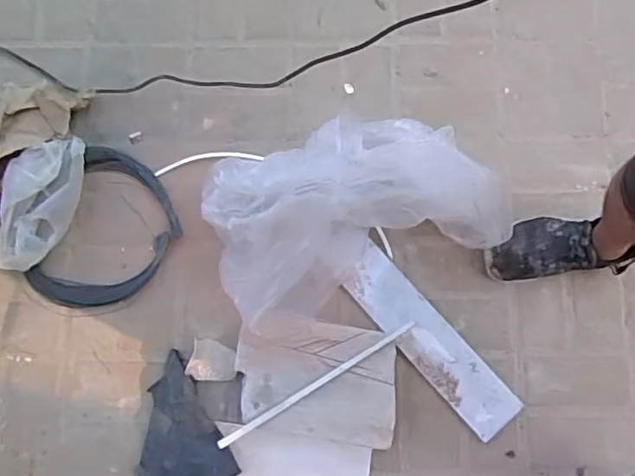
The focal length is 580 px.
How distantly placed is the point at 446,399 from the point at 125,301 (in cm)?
62.5

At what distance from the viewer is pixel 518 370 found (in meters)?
1.085

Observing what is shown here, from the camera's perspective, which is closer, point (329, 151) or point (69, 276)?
point (329, 151)

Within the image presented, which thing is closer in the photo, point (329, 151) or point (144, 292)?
point (329, 151)

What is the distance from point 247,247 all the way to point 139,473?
445mm

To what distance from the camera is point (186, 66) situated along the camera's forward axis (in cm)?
119.2

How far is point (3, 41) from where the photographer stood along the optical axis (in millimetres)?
1195

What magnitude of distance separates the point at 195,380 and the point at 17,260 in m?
0.395

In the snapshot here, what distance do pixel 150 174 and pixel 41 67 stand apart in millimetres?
322

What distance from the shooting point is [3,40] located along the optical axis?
119.4 cm

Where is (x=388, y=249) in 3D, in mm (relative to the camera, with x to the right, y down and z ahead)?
(138, 23, 1122)

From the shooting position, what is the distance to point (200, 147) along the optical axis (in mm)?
1167

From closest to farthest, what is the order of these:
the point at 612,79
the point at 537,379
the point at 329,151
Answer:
the point at 329,151 → the point at 537,379 → the point at 612,79

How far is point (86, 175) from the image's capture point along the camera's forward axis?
3.748 feet

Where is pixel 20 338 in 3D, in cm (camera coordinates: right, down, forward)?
(-56.2, 19.1, 110.1)

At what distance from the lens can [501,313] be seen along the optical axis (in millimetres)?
1101

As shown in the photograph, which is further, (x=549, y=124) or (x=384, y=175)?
(x=549, y=124)

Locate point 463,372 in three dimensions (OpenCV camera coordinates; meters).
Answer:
(0.270, 0.249, 1.077)

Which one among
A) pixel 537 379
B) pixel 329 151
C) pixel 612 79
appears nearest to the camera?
pixel 329 151

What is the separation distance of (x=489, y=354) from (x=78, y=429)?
30.41 inches

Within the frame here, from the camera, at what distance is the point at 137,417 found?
1.067 metres

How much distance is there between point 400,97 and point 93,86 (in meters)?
0.616

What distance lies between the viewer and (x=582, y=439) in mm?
1063
